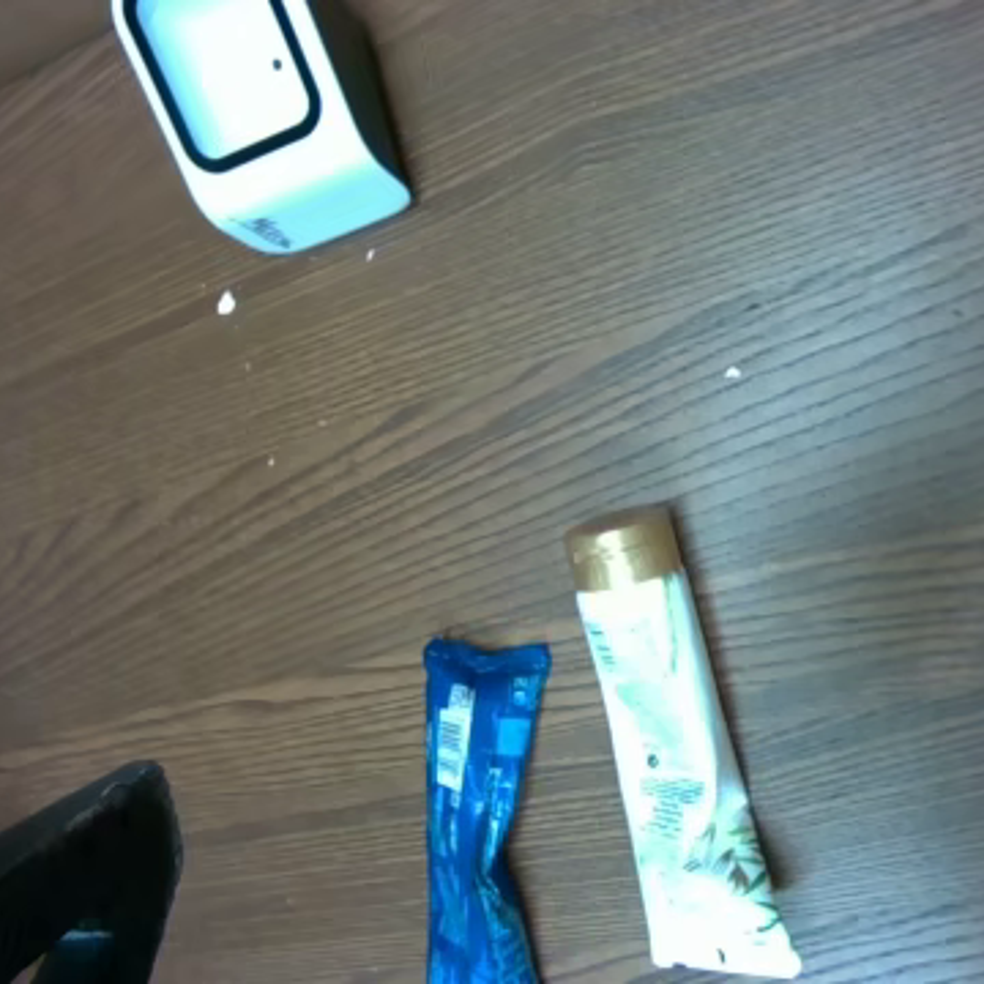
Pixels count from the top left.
camera depth of the white tube at (714, 919) - 381 millimeters
fingertip line-up move for the white tube at (714, 919) - right by 54 millimeters / down by 257 millimeters
